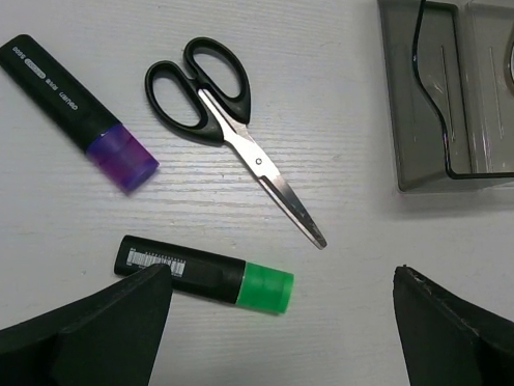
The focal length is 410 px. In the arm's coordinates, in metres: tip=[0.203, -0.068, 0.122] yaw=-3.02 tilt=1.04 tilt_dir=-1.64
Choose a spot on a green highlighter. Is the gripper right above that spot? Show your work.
Green highlighter: at (218, 277)
Spot straight below the gripper: (237, 277)
Offset right in the picture ~ -0.012 m
Offset up in the picture ~ 0.000 m
Picture right, in the arm's axes = (cos(yaw), sin(yaw)) = (cos(-3.02), sin(-3.02)) = (-0.993, -0.121)
Picture up, in the arm's axes = (-sin(yaw), cos(yaw)) = (0.121, -0.993)
Move = offset right * picture right + offset up * picture up = -0.012 * (-0.993, -0.121) + 0.000 * (0.121, -0.993) = (0.012, 0.001) m
Target = tip + move = (0.203, -0.068) + (0.012, 0.001) = (0.215, -0.067) m
Distance to move = sqrt(0.012**2 + 0.001**2) = 0.012 m
Lined up (within 0.02 m)? 0.012 < 0.02, so yes
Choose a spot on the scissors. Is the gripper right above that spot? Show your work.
Scissors: at (223, 121)
Spot straight below the gripper: (237, 277)
Offset right in the picture ~ -0.010 m
Offset up in the picture ~ 0.099 m
Picture right, in the arm's axes = (cos(yaw), sin(yaw)) = (cos(-3.02), sin(-3.02)) = (-0.993, -0.121)
Picture up, in the arm's axes = (-sin(yaw), cos(yaw)) = (0.121, -0.993)
Move = offset right * picture right + offset up * picture up = -0.010 * (-0.993, -0.121) + 0.099 * (0.121, -0.993) = (0.022, -0.097) m
Target = tip + move = (0.203, -0.068) + (0.022, -0.097) = (0.225, -0.165) m
Distance to move = sqrt(0.022**2 + (-0.097)**2) = 0.099 m
Lined up (within 0.02 m)? 0.099 >= 0.02, so no
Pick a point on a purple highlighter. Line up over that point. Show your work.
Purple highlighter: at (93, 129)
Spot straight below the gripper: (237, 277)
Offset right in the picture ~ -0.084 m
Offset up in the picture ~ 0.083 m
Picture right, in the arm's axes = (cos(yaw), sin(yaw)) = (cos(-3.02), sin(-3.02)) = (-0.993, -0.121)
Picture up, in the arm's axes = (-sin(yaw), cos(yaw)) = (0.121, -0.993)
Move = offset right * picture right + offset up * picture up = -0.084 * (-0.993, -0.121) + 0.083 * (0.121, -0.993) = (0.093, -0.072) m
Target = tip + move = (0.203, -0.068) + (0.093, -0.072) = (0.296, -0.140) m
Distance to move = sqrt(0.093**2 + (-0.072)**2) = 0.118 m
Lined up before the move (within 0.02 m)? 0.118 >= 0.02, so no
